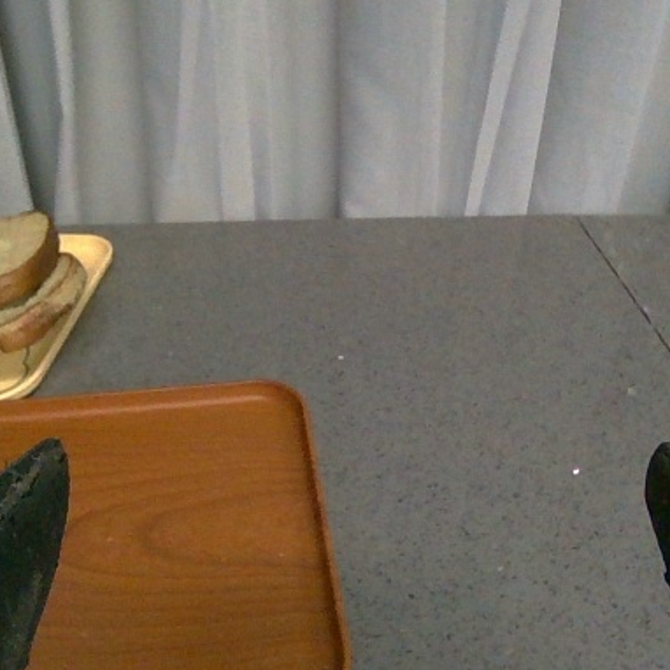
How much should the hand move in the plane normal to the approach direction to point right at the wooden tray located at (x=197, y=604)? 59 mm left, 229 mm down
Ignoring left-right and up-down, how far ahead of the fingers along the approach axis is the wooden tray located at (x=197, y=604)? 146 mm
